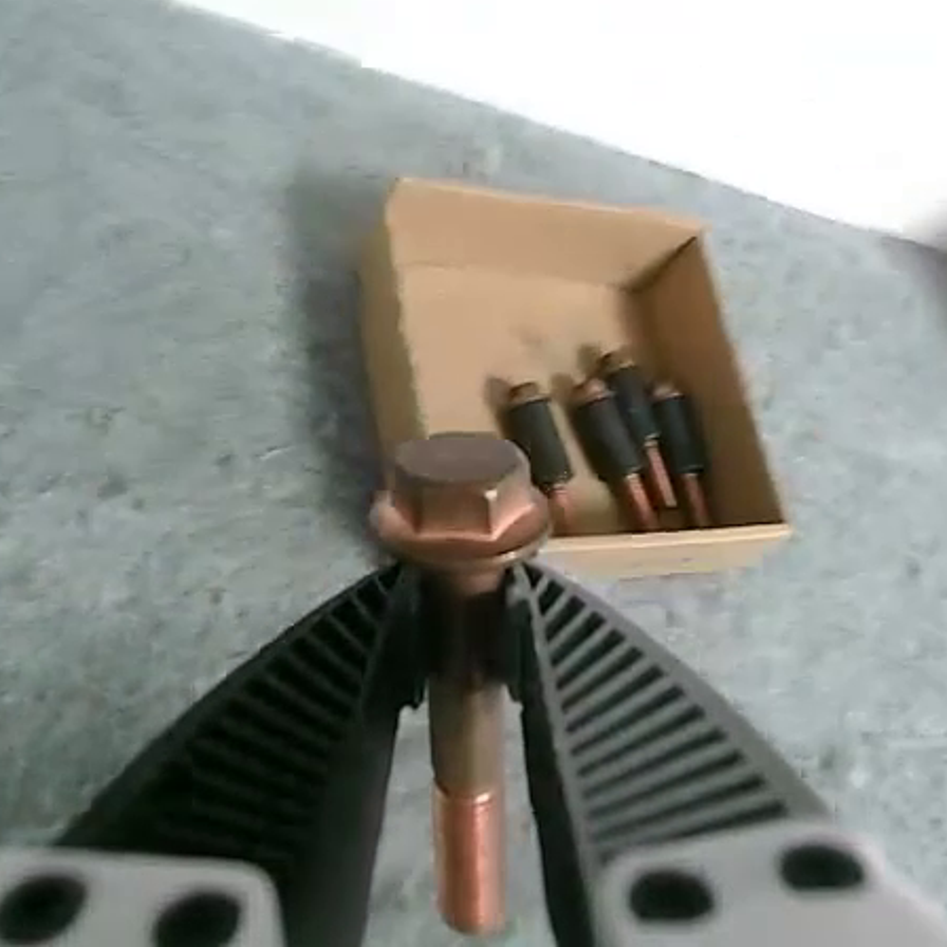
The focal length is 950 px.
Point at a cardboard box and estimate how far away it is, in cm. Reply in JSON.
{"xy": [489, 290], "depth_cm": 43.1}
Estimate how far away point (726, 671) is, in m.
0.400
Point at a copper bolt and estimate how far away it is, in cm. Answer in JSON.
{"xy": [461, 512], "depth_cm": 11.1}
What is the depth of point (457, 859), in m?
0.126
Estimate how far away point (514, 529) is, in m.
0.115
